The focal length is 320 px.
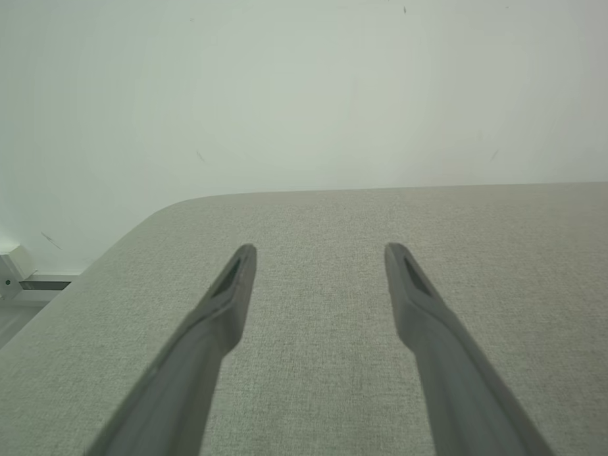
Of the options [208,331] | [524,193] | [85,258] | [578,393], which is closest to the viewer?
[208,331]

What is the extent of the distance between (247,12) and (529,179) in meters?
0.616

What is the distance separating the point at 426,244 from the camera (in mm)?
323

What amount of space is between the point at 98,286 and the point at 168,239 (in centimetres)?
9.5

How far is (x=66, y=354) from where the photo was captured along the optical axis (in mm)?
262

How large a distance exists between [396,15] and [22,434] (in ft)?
2.261

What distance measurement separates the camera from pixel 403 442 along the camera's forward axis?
0.175 m

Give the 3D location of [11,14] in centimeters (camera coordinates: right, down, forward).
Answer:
(-56.9, -41.7, 62.3)

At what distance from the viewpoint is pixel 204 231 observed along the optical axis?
1.357 ft

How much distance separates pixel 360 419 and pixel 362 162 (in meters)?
0.536

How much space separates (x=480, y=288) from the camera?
10.26 inches

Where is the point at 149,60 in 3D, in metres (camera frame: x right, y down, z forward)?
(-0.295, -0.319, 0.626)

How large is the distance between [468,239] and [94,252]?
0.889m

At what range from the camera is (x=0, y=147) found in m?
0.751

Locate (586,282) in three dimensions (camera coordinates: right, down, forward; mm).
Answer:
(238, 46, 252)

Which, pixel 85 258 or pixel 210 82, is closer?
pixel 210 82

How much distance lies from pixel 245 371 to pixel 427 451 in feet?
0.413

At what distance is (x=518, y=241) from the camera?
31.0 cm

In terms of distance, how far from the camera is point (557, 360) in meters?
0.201

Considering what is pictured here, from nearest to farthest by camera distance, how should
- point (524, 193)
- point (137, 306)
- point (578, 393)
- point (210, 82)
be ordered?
point (578, 393) < point (137, 306) < point (524, 193) < point (210, 82)

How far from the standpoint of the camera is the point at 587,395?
180mm

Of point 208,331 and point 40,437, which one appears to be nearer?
point 208,331
